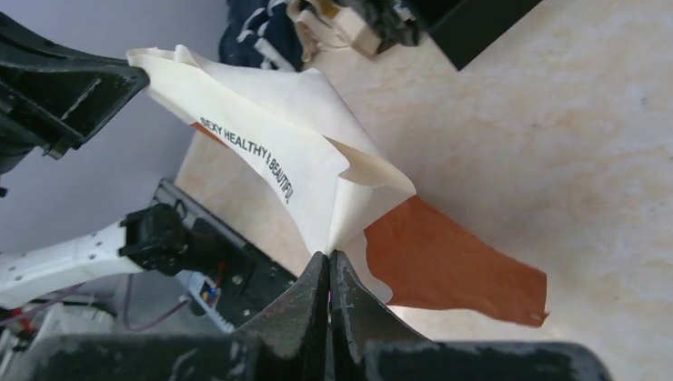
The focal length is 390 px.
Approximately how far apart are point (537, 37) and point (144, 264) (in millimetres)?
557

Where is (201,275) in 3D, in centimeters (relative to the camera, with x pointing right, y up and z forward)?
(-22.8, -14.3, 66.1)

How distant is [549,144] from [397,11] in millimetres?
237

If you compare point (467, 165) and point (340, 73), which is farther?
point (340, 73)

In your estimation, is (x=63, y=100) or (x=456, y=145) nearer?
(x=63, y=100)

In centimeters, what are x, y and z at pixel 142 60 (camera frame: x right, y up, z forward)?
(-14.7, 9.8, 30.0)

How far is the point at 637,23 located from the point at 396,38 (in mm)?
255

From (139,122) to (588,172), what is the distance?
0.778 meters

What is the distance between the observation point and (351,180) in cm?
16.4

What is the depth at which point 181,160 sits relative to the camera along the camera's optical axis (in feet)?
2.880

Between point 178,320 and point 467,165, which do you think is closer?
point 467,165

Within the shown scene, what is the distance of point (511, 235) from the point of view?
1.205 feet

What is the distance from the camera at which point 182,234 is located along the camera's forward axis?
0.564m

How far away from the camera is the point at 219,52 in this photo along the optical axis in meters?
0.792

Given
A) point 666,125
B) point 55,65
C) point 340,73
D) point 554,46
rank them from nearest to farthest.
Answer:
1. point 55,65
2. point 666,125
3. point 554,46
4. point 340,73

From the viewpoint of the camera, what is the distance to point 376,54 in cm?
54.9

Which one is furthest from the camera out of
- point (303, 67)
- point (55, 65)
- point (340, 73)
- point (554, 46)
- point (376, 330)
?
point (303, 67)

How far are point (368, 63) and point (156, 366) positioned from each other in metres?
0.560

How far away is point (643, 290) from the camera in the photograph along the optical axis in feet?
0.961

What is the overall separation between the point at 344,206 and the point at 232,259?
0.494 metres

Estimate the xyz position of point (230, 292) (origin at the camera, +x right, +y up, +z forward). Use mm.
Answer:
(-162, -156, 599)

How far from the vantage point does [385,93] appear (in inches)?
20.43

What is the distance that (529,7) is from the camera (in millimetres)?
417
